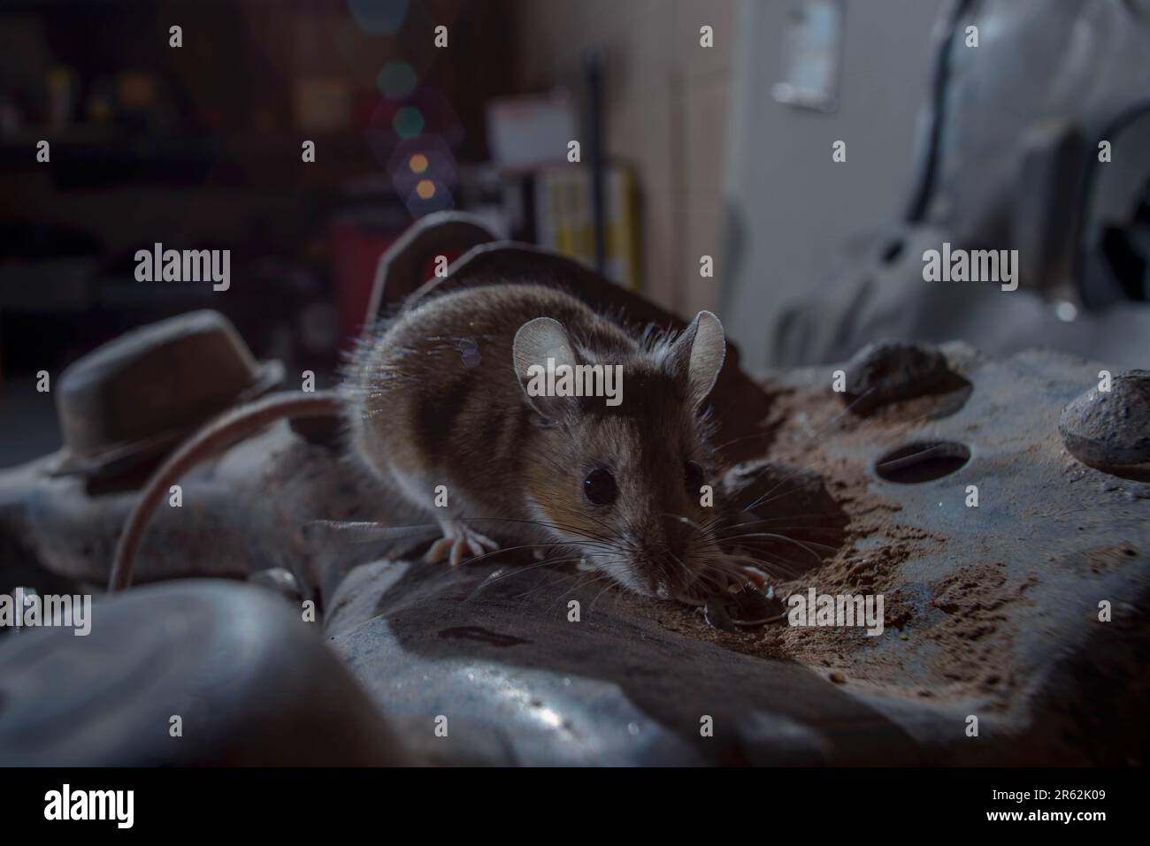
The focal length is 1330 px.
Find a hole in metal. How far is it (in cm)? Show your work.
Location: (923, 461)
Opposite edges: (874, 470), (969, 453)
Span in the image = sqrt((969 - 874)^2 + (470 - 453)^2) = 97 px
Real span ≈ 1.7 cm
Distance = focal length * real span / span in the image = 1330 * 1.7 / 97 = 23.3 cm
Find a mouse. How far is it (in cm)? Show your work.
Location: (525, 433)
Opposite edges: (165, 461), (713, 452)
Span in the image = sqrt((713 - 165)^2 + (461 - 452)^2) = 548 px
Real span ≈ 9.6 cm
Distance = focal length * real span / span in the image = 1330 * 9.6 / 548 = 23.3 cm
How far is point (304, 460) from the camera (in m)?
0.29
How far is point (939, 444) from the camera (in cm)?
22.8
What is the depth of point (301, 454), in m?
0.29
